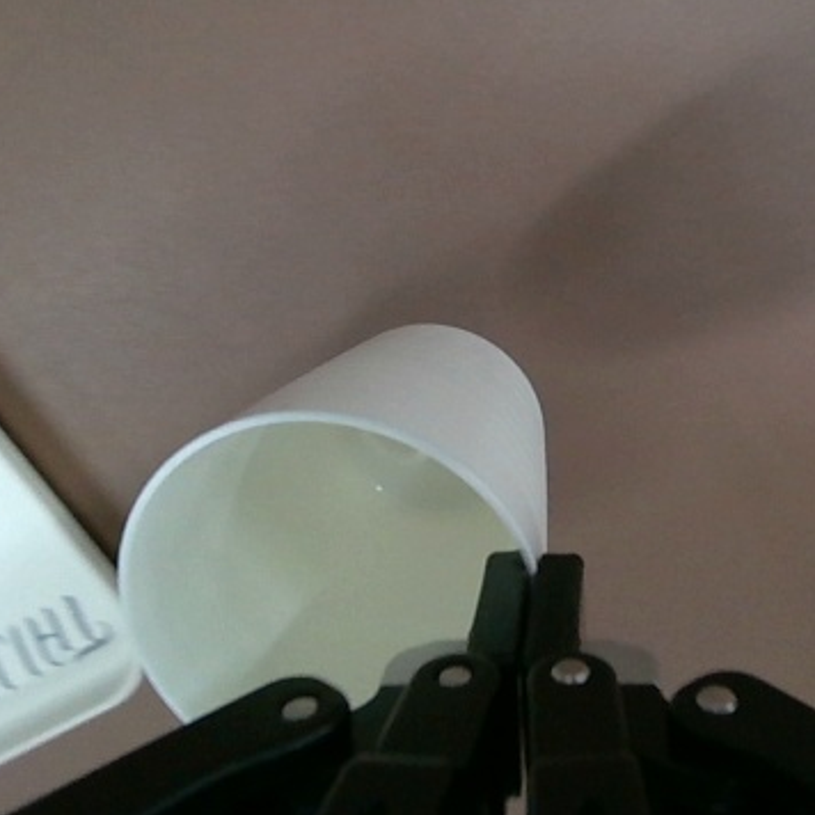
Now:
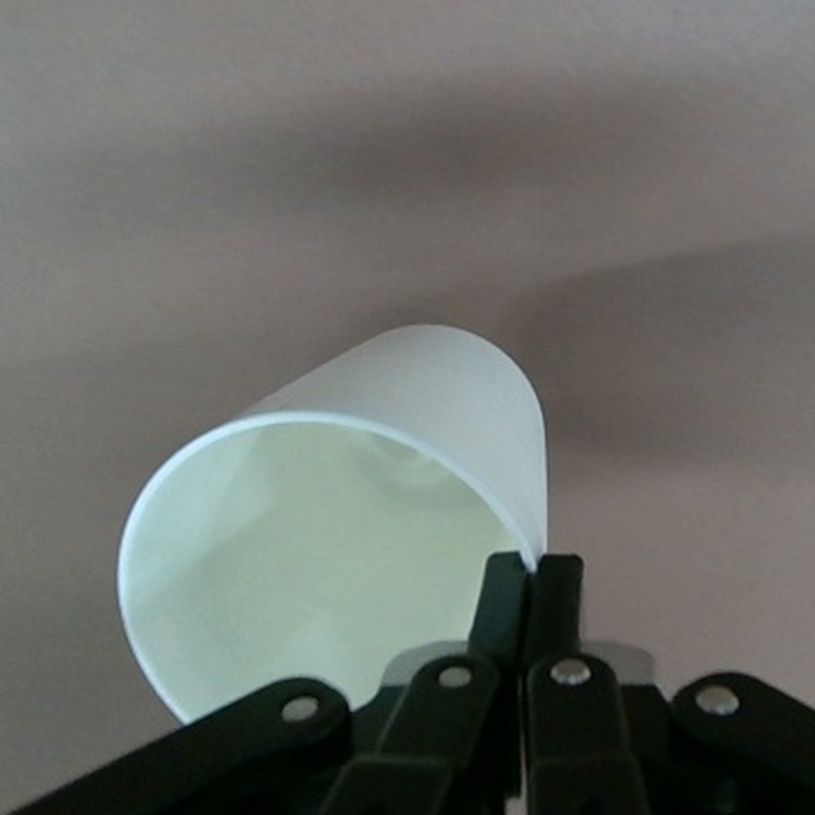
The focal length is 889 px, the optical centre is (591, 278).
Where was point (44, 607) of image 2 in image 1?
[809, 454]
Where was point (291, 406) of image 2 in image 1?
moved
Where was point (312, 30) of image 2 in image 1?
out of view
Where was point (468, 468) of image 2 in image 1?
moved
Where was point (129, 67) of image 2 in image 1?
out of view
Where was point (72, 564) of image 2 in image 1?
out of view
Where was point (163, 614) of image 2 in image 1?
moved
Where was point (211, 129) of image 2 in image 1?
out of view
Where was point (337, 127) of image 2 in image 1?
out of view
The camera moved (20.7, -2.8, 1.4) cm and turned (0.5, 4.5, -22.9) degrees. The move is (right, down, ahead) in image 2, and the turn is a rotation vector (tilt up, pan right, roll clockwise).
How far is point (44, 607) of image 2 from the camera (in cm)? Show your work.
Match in image 1: (809, 454)
Lens distortion: small
Corrected for the turn = (809, 454) rotated by (-0.5, -4.5, 22.9) degrees = (653, 516)
Shift in x = 653 − 44 = 609 px
Pixels from centre = 653 − 591 = 62 px
Depth = (focal length × move right − pixels from centre × move ahead) / shift = (889 × 20.7 − 62 × 1.4) / 609 = (18402.3 − 86.8) / 609 = 18315.5 / 609 = 30.1 cm
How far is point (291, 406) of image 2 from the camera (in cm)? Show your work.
Match in image 1: it moved, so can't triangulate
Estimated depth ≈ 15.3 cm
